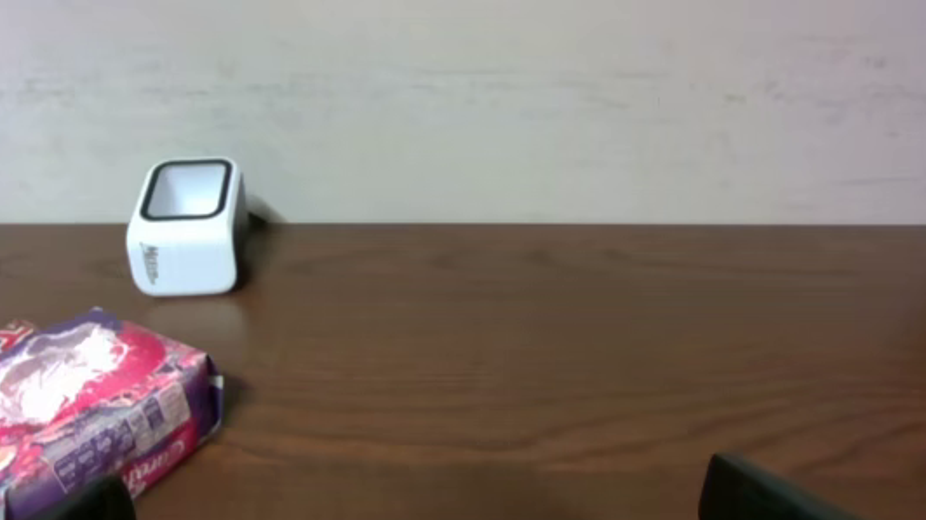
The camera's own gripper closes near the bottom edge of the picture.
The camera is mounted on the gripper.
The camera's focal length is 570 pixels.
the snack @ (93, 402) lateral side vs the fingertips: Left.
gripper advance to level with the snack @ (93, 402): 17 centimetres.
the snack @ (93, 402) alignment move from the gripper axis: Left: 16 centimetres, down: 9 centimetres.
